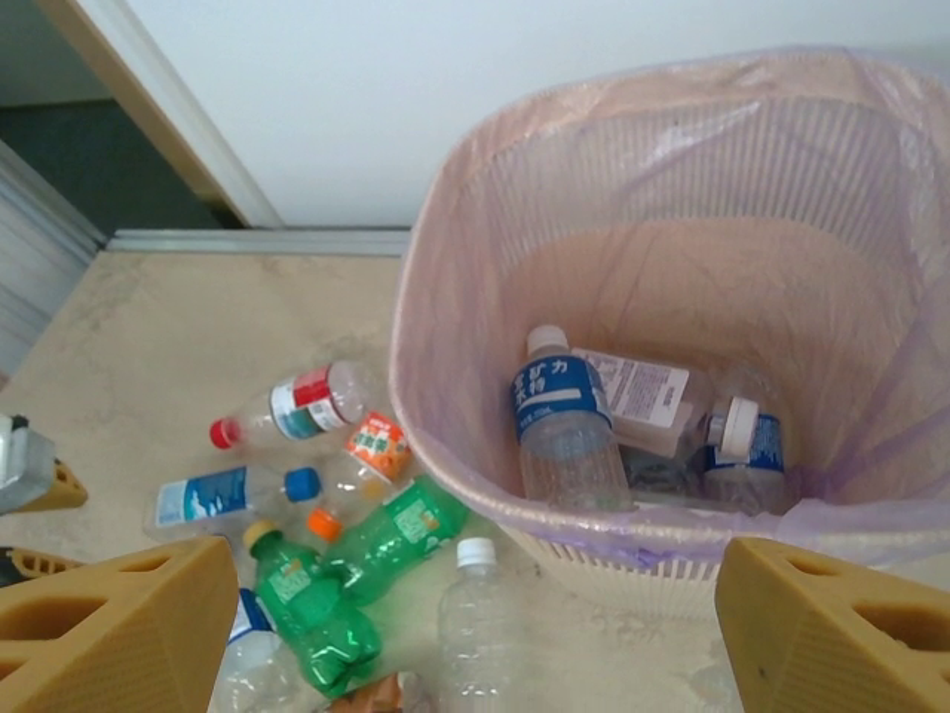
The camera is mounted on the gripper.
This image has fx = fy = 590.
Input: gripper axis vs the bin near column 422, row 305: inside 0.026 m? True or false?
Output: False.
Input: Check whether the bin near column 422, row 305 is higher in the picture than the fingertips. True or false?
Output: True.
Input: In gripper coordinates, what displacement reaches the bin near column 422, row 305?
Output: 0.027 m to the left; 0.034 m down; 0.192 m forward.
